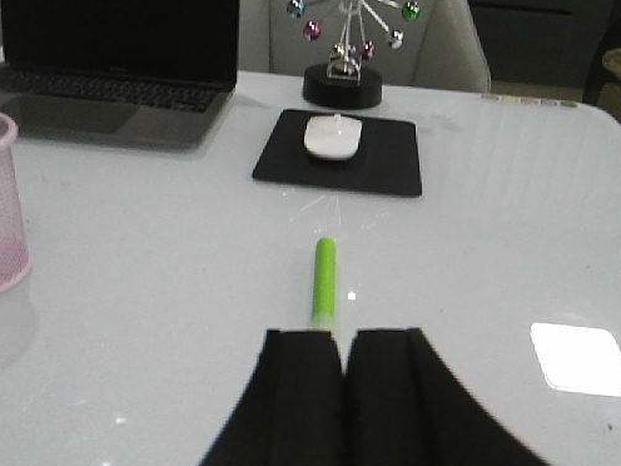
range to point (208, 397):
34.5 cm
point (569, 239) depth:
52.5 cm
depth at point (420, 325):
41.1 cm
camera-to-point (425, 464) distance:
8.4 cm
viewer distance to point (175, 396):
34.5 cm
